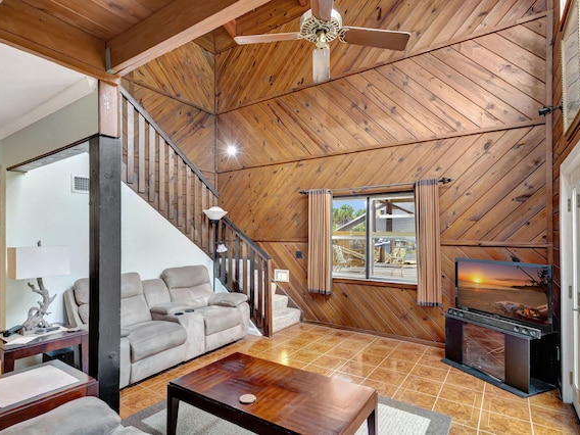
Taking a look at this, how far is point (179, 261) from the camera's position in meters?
4.92

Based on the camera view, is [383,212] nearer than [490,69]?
No

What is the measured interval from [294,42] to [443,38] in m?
2.53

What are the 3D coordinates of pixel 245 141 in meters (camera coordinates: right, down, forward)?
(-0.85, -1.46, 6.31)

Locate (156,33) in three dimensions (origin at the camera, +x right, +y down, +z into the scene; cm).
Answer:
(-73, -101, 182)

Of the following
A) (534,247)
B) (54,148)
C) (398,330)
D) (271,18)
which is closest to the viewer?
(54,148)

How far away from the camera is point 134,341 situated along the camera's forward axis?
3.23 m

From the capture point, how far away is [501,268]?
3.41m

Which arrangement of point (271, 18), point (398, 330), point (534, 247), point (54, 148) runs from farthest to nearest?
point (271, 18), point (398, 330), point (534, 247), point (54, 148)

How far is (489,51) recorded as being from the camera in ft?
13.2

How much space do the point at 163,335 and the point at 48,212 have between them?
179cm

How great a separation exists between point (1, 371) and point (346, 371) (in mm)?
3203

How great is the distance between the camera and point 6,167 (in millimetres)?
3220

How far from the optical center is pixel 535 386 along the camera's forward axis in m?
3.09

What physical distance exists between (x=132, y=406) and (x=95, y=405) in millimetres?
1161

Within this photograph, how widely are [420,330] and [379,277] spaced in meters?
0.92

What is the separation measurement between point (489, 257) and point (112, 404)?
4.16 m

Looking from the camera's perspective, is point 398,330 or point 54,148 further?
point 398,330

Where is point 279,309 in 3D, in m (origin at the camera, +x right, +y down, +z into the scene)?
(-0.17, 1.50, 5.30)

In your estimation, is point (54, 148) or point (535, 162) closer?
point (54, 148)

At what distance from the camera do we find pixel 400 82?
4635 millimetres

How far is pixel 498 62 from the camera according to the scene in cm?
395

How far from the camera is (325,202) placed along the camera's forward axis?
517 cm
